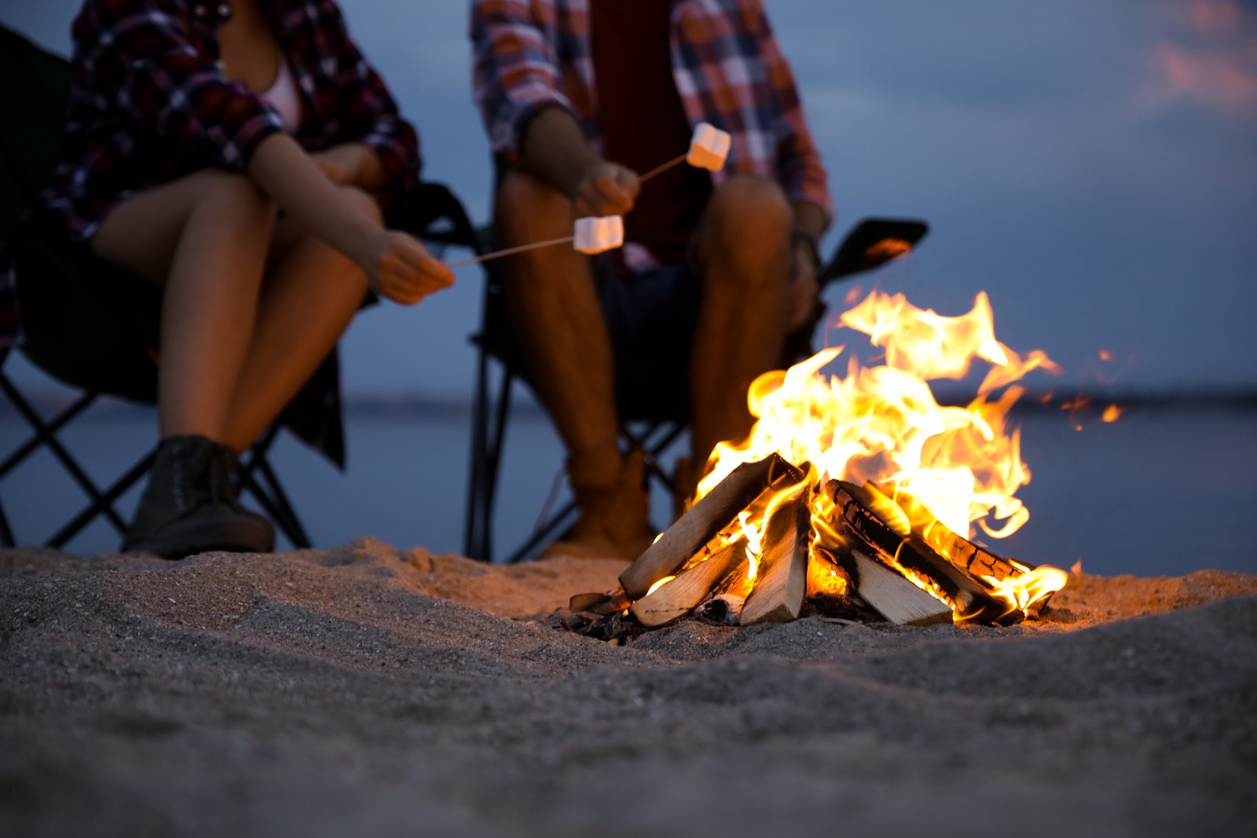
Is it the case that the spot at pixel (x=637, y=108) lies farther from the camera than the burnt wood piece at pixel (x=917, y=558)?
Yes
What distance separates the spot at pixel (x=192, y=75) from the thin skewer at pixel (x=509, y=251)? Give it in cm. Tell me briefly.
roughly 48 cm
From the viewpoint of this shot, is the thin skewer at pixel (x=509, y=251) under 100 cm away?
No
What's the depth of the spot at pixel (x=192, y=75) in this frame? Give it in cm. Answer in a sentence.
I'd say 193 cm.
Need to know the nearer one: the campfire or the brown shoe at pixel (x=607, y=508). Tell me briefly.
The campfire, it seems.
